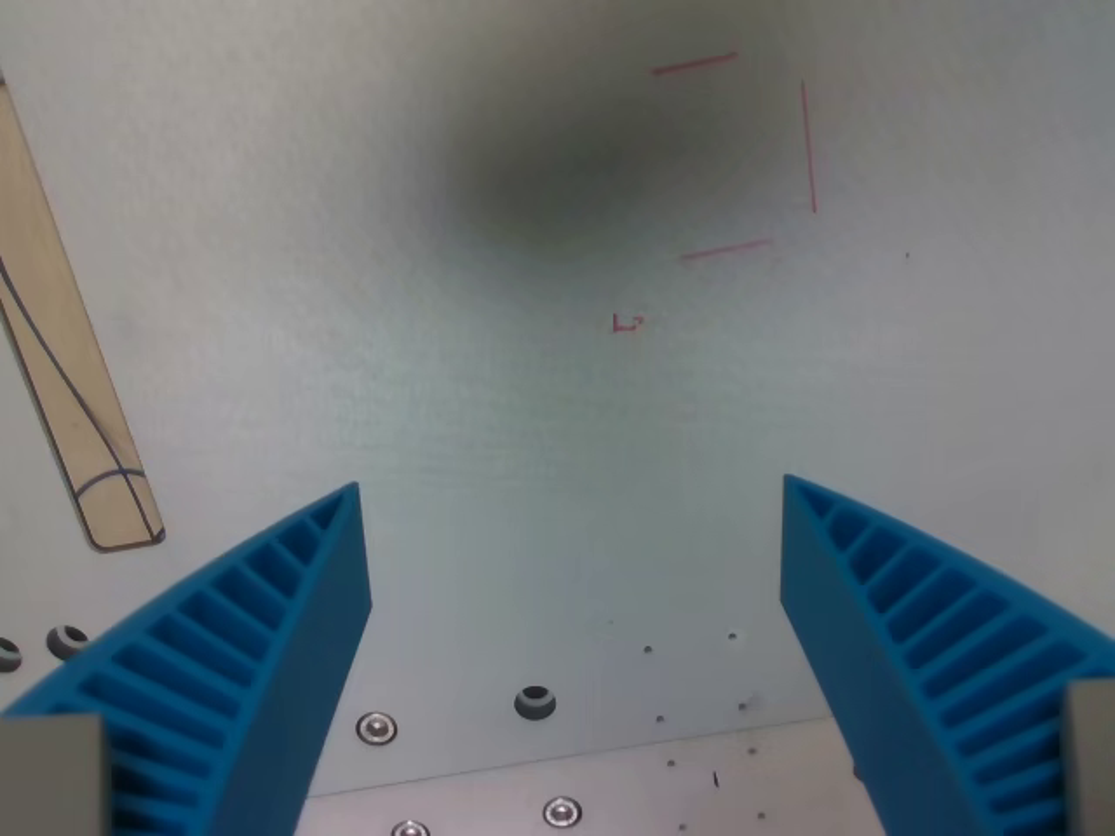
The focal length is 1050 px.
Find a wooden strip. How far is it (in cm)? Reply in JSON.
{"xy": [70, 366], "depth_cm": 40.0}
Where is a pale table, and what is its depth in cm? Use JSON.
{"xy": [523, 436], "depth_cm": 41.5}
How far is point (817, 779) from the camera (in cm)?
47.7
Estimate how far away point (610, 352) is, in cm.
40.1
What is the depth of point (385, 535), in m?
0.43
